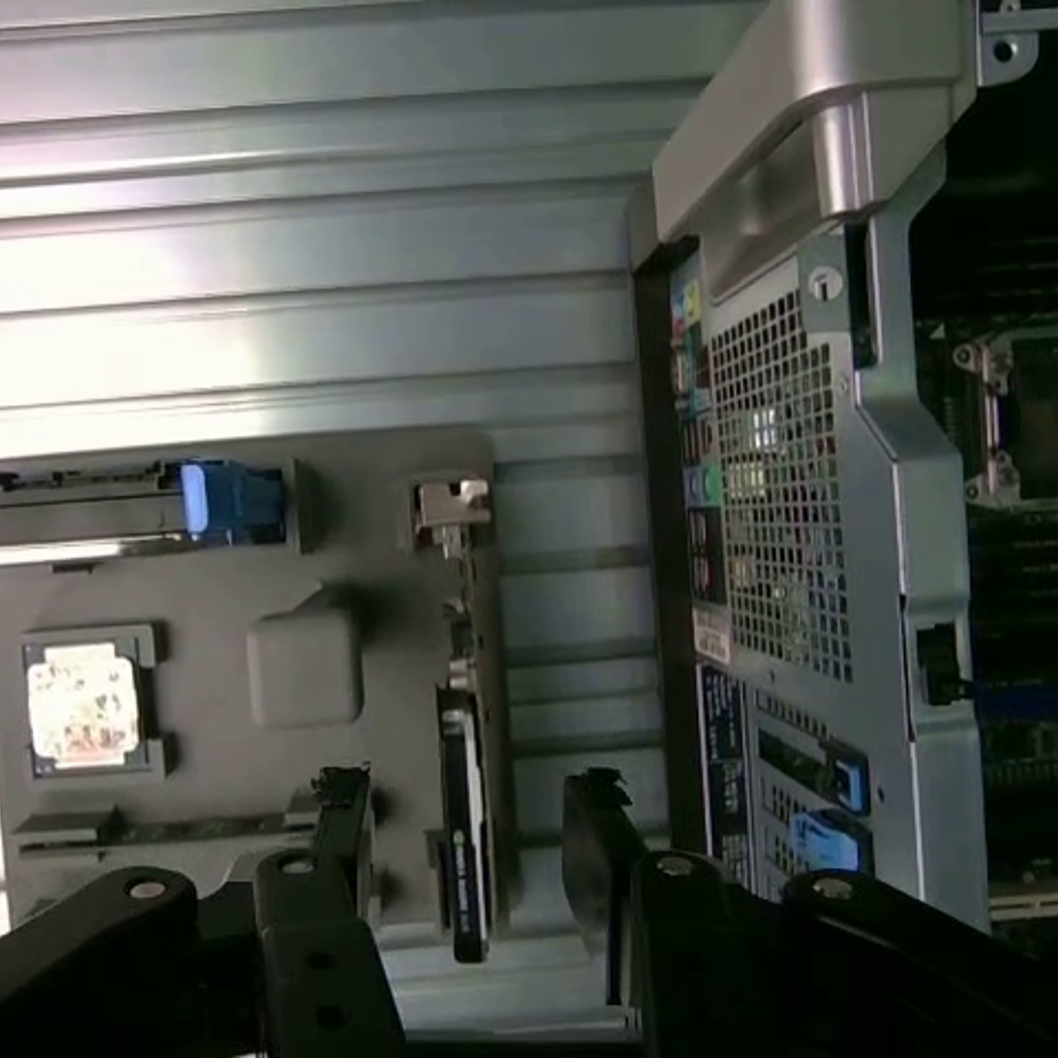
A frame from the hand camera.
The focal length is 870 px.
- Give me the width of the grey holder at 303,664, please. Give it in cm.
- 2.9 cm
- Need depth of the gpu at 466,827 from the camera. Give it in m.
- 0.293 m
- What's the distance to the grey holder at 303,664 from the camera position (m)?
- 0.226 m
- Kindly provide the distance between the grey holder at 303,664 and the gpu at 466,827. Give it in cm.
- 10.4 cm
